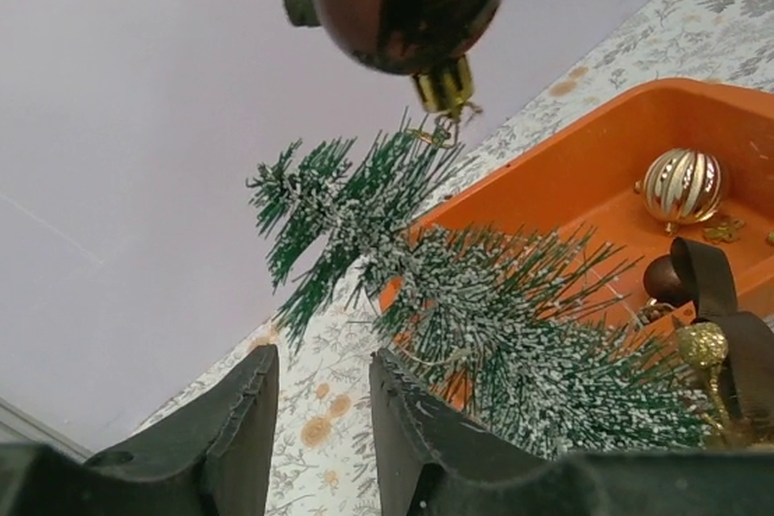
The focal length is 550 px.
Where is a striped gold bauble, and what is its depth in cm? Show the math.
Location: (682, 186)
Edge pixels: (666, 152), (702, 220)
Size in pixels = √((702 - 666)² + (220 - 152)²) = 77 px
Real size ≈ 7.4 cm
Distance from the camera = focal length · real size / size in pixels = 550 · 7.4 / 77 = 52.9 cm
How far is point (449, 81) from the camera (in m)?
0.108
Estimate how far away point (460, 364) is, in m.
0.160
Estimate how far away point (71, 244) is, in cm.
66.2
